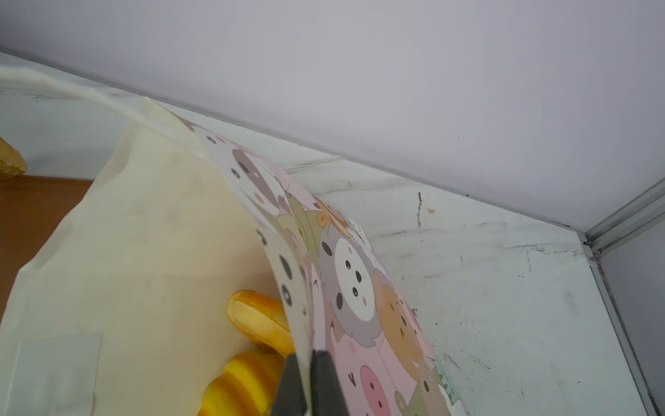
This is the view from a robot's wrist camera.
Which is at a greater distance from the camera, the spot at pixel [300, 384] or the spot at pixel [543, 194]? the spot at pixel [543, 194]
Which is at a greater distance from the camera, the spot at pixel [594, 168] or the spot at pixel [467, 7]? the spot at pixel [594, 168]
Which is at a greater distance from the camera, the spot at pixel [214, 74] or the spot at pixel [584, 381]? the spot at pixel [214, 74]
how far away is the spot at pixel [467, 7] from the spot at pixel [300, 384] about 42.8 cm
How far back from the lens is the spot at pixel [418, 27]? about 39.3 cm
